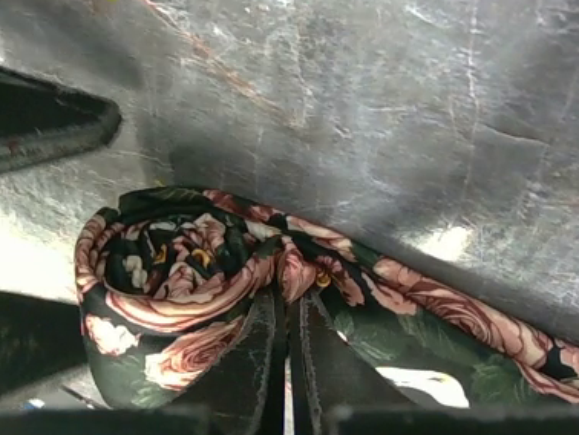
1. Length of the straight line joining the spot at pixel (371, 270) and the spot at pixel (535, 54) (cm)? Tell me briefly.
From the spot at pixel (371, 270) to the spot at pixel (535, 54) it is 6.2 cm.
2. What's the distance from my viewpoint to the spot at pixel (371, 270) (cm)? Tell me briefly.
The depth of the spot at pixel (371, 270) is 13.7 cm.
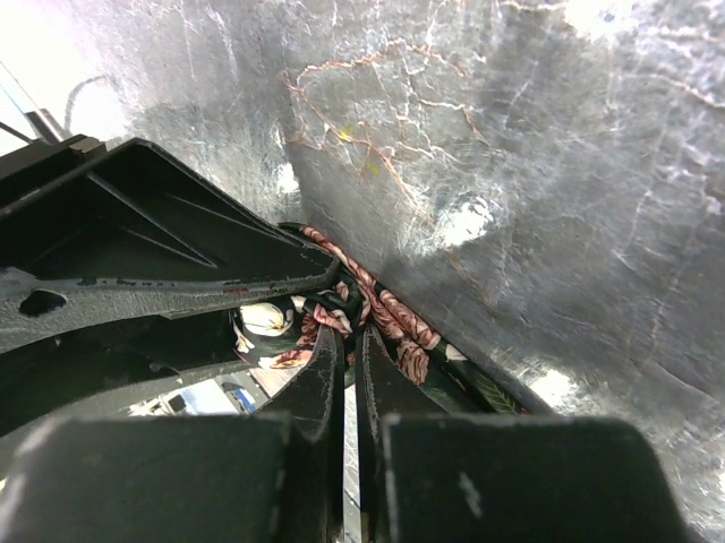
3. Length of the straight line joining the spot at pixel (562, 223) and the spot at pixel (56, 287) (cm)? Tell me briefly.
From the spot at pixel (562, 223) to the spot at pixel (56, 287) it is 11.9 cm.
4. What's the distance from my viewpoint to the spot at pixel (612, 337) (cm)? Tell me briefly.
The depth of the spot at pixel (612, 337) is 8.9 cm.
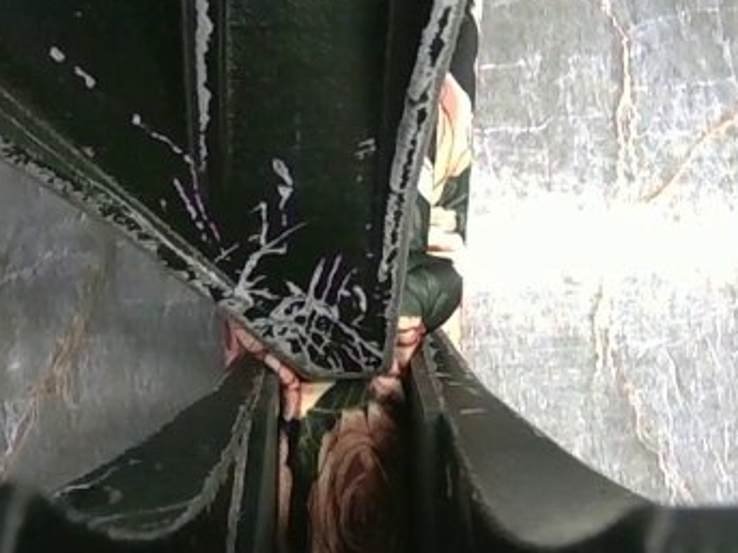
5. Length of the straight line joining the spot at pixel (214, 433) and the spot at pixel (562, 319) (cm)? Tell me briefly.
From the spot at pixel (214, 433) to the spot at pixel (562, 319) it is 9.0 cm.
6. What's the distance from my viewpoint to the spot at pixel (708, 112) (cm)? Tell me briefly.
The depth of the spot at pixel (708, 112) is 17.3 cm.
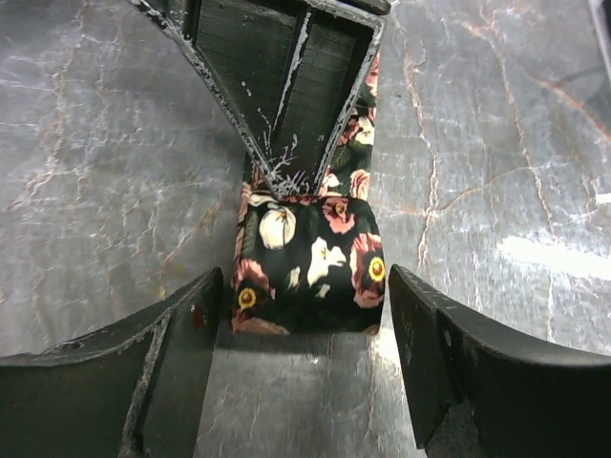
7. Length of the straight line joining the spot at pixel (441, 44) and the spot at pixel (498, 175) (cm)? Tell me briefly.
From the spot at pixel (441, 44) to the spot at pixel (498, 175) it is 10.6 cm.
8. What's the distance from my viewpoint to the spot at pixel (556, 55) (cm)? Tell me briefly.
The depth of the spot at pixel (556, 55) is 27.8 cm.
